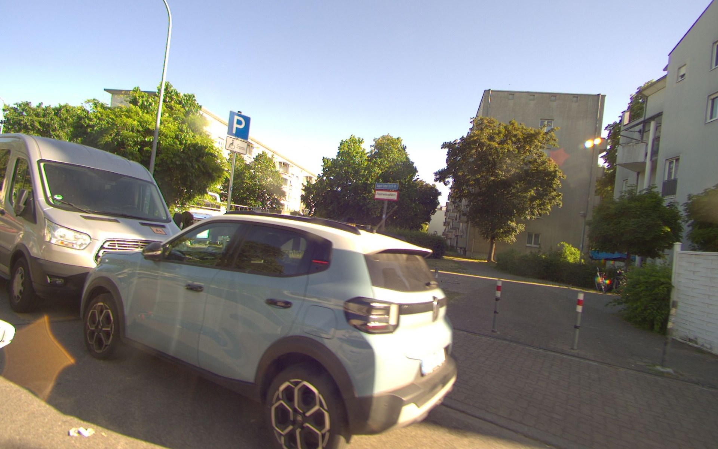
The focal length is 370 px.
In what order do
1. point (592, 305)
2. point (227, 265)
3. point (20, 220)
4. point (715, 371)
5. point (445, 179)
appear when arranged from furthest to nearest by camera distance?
point (445, 179)
point (592, 305)
point (715, 371)
point (20, 220)
point (227, 265)

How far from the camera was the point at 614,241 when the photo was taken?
1849 cm

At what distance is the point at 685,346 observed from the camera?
729 cm

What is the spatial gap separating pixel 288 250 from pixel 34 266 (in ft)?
12.3

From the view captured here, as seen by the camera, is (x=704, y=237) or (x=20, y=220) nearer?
(x=20, y=220)

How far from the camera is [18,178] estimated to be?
17.8ft

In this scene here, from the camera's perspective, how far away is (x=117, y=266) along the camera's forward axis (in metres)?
3.61

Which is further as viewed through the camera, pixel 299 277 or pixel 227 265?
pixel 299 277

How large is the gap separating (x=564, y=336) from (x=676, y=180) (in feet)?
66.8

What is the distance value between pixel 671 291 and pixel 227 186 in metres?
44.7

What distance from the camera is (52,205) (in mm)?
5673

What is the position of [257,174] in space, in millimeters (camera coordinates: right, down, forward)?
(-11875, -6631, 42388)

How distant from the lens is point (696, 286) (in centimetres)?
740

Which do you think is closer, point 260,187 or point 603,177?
point 603,177

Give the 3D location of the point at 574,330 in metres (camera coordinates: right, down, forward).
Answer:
(4.49, 1.94, 7.73)

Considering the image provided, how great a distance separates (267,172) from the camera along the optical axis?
42.8m

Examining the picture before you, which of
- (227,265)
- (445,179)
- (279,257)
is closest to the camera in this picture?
(227,265)

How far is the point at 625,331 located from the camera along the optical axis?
26.4 feet

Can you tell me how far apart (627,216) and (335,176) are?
22803 millimetres

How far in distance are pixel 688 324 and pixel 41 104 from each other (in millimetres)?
32438

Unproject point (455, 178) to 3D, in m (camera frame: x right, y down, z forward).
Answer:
(8.22, -4.66, 31.98)

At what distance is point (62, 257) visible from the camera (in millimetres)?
4497

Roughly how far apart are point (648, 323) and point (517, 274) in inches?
517
